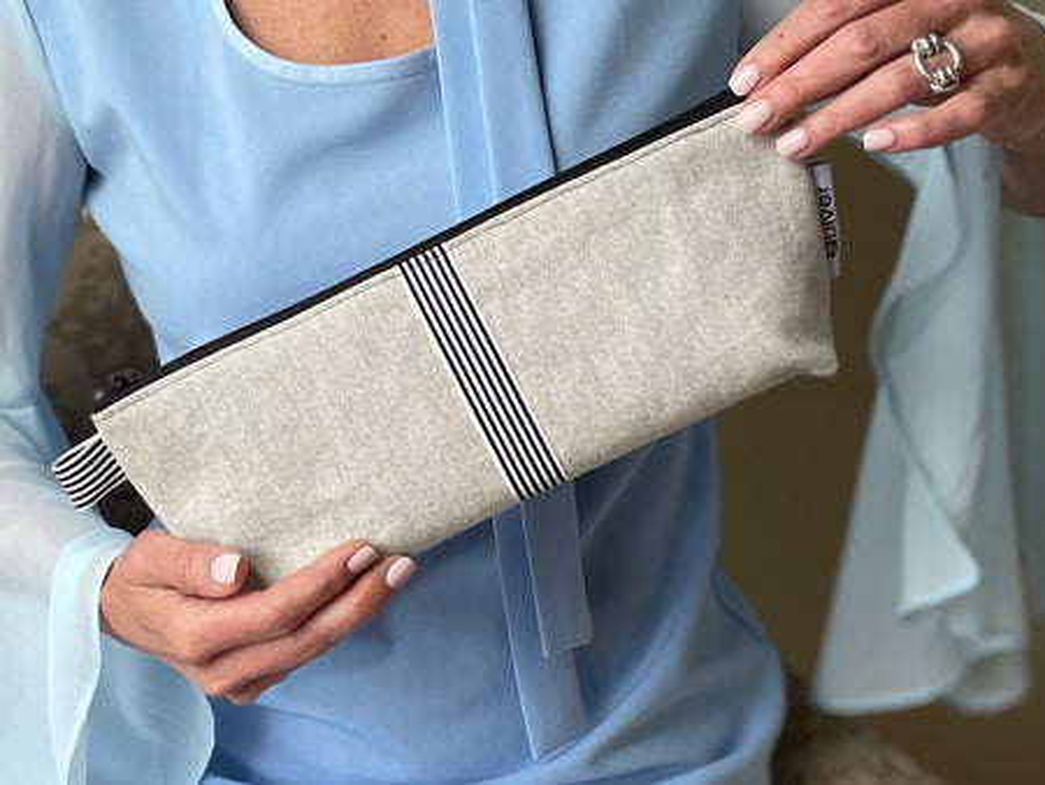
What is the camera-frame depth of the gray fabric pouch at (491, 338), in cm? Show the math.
Opposite edges: (78, 510), (796, 161)
True size parallel to the image plane ≈ 35.2 cm
Apparent size = √((796 - 78)² + (510 - 161)²) = 798 px
Focal length ≈ 1790 px
Depth = focal length × true size / apparent size = 1790 × 35.2 / 798 = 79.0 cm
